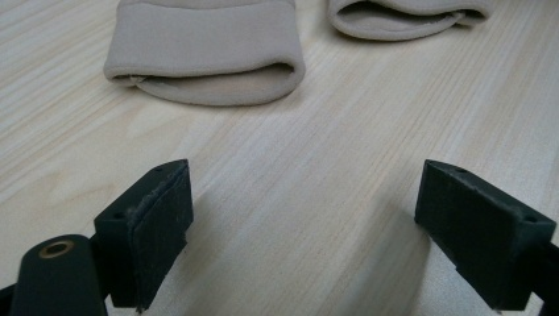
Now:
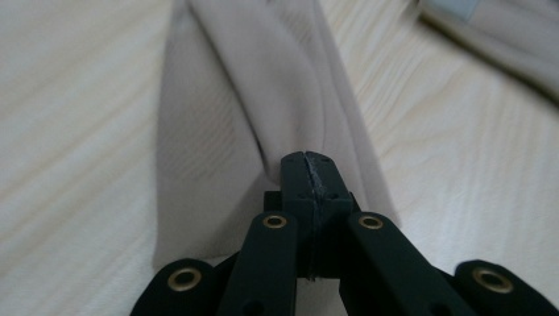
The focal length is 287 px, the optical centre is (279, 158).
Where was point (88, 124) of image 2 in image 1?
out of view
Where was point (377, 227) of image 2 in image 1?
on the gripper
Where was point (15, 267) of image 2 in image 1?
[34, 29]
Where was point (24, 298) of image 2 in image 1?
[38, 42]
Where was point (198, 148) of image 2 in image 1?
out of view
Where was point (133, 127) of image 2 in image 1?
out of view
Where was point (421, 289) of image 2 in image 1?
on the gripper
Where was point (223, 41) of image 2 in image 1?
out of view
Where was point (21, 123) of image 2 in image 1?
out of view
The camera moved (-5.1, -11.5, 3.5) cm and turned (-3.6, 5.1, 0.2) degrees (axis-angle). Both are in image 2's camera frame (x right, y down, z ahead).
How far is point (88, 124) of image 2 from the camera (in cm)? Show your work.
Same point in image 1: out of view, so can't triangulate
Depth ≈ 12.3 cm
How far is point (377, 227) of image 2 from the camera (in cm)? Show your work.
Same point in image 1: it moves with the camera, so can't triangulate
Depth ≈ 7.1 cm
